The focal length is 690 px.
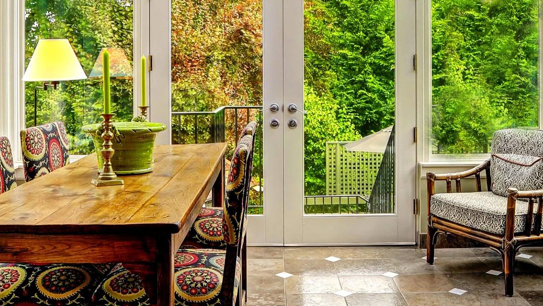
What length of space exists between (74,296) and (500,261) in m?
3.36

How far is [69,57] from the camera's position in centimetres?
455

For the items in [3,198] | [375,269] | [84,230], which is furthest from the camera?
[375,269]

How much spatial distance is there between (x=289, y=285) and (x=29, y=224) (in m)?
2.45

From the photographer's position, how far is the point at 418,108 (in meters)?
5.14

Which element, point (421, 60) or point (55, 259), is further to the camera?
point (421, 60)

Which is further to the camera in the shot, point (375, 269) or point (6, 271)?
point (375, 269)

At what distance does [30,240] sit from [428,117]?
148 inches

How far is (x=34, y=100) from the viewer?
518 cm

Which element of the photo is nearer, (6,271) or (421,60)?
(6,271)

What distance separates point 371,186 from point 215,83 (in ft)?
4.61

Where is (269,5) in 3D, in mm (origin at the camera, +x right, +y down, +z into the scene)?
(-14, -1081, 5097)

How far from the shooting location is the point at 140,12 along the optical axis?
200 inches

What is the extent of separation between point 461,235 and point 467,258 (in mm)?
360

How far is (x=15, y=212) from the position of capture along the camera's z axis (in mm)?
2075

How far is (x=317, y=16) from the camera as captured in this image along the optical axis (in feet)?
16.8

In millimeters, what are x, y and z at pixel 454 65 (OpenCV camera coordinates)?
(1376, -660, 5175)

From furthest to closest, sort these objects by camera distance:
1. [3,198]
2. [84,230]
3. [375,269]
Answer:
[375,269] > [3,198] > [84,230]

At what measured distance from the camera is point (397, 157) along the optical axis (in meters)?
5.18

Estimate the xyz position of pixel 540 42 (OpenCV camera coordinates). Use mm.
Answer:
(2032, -834, 5173)

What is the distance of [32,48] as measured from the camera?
16.9ft

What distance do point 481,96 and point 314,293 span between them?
2178 millimetres

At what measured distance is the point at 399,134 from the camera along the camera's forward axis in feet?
16.9
